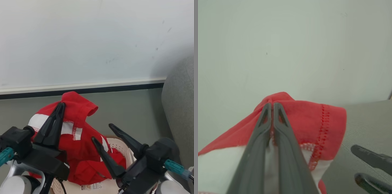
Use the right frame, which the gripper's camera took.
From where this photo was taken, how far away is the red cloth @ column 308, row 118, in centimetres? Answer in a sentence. The red cloth @ column 308, row 118 appears at a camera distance of 11.2 cm.
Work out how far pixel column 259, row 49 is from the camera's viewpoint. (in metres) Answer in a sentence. Measured from the camera, pixel column 259, row 49 is 0.558 m away.
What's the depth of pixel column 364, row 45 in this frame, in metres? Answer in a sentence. The camera sees pixel column 364, row 45 at a depth of 0.927 m.
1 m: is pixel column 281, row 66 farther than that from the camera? No
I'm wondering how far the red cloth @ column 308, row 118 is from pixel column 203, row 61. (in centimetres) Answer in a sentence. The Euclidean distance from pixel column 203, row 61 to the red cloth @ column 308, row 118 measures 51.6 cm.
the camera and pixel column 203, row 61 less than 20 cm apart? No
